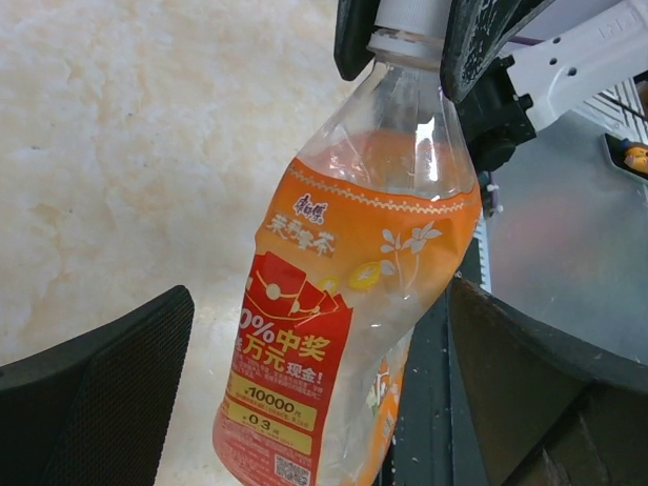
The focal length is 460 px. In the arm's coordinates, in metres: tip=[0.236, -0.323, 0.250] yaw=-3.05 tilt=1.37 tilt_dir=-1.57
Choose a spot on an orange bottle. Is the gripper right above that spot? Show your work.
Orange bottle: pixel (365, 233)
Spot straight below the gripper: (321, 292)
Error right in the image ≈ 0.000 m
Error up in the image ≈ 0.007 m
Image right, in the arm's axes = (cos(yaw), sin(yaw)) = (cos(-3.05), sin(-3.05)) = (-0.996, -0.091)
Image up, in the arm's axes = (-sin(yaw), cos(yaw)) = (0.091, -0.996)
Move = error right × image right + error up × image up = 0.000 × (-0.996, -0.091) + 0.007 × (0.091, -0.996) = (0.001, -0.007) m
Target = tip + move = (0.236, -0.323) + (0.001, -0.007) = (0.237, -0.330) m
Distance to move = √(0.001² + (-0.007)²) = 0.007 m
Lined up (within 0.02 m)? 0.007 < 0.02, so yes
